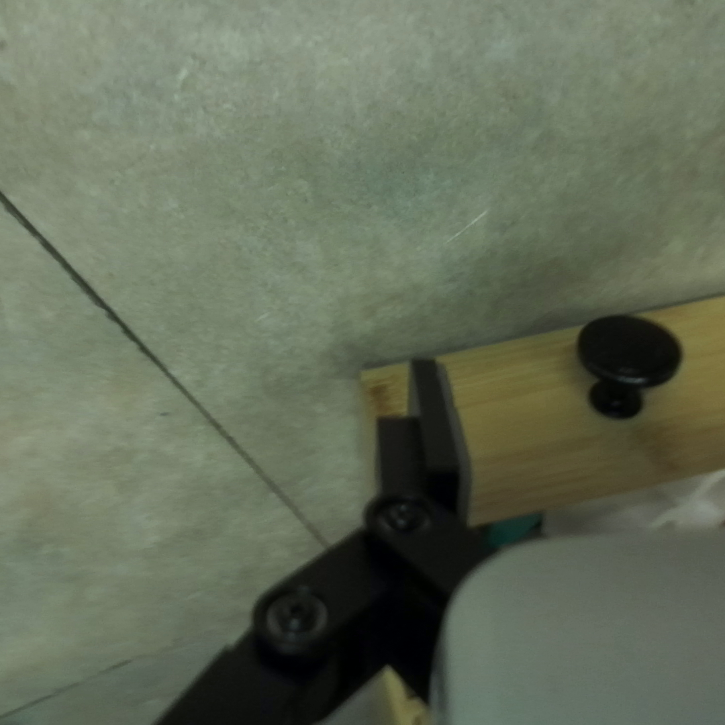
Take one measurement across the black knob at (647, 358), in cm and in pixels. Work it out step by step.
Actual size: about 2.9 cm
Endpoints: (592, 373), (681, 350)
Size in the image = sqrt((681 - 592)^2 + (373 - 350)^2) = 92 px
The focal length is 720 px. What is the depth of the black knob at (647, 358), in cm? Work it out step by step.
Distance from the camera = focal length * actual size / size in the image = 720 * 2.9 / 92 = 22.7 cm
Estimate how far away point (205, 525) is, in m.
0.305
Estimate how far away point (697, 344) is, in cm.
25.2
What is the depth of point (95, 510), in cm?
28.3
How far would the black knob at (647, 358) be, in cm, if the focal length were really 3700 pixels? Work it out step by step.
Distance from the camera = focal length * actual size / size in the image = 3700 * 2.9 / 92 = 116.6 cm
